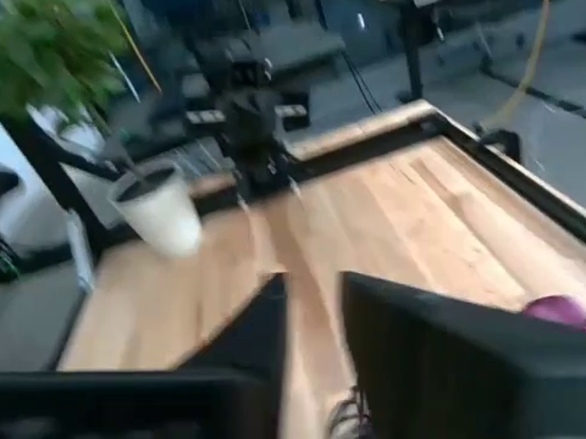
Q1. Consider the red fruit at pixel column 554, row 309. Is the white pot at pixel column 158, row 211 to its right or its left in the image?
A1. left

Q2. Looking from the white pot at pixel column 158, row 211 in the image, is the red fruit at pixel column 554, row 309 up or down?
A2. down

Q3. Estimate the width of the white pot at pixel column 158, row 211: is it above 20 cm?
A3. no

Q4. With respect to the red fruit at pixel column 554, row 309, where is the white pot at pixel column 158, row 211 in depth from the camera: farther or closer?
A4. farther

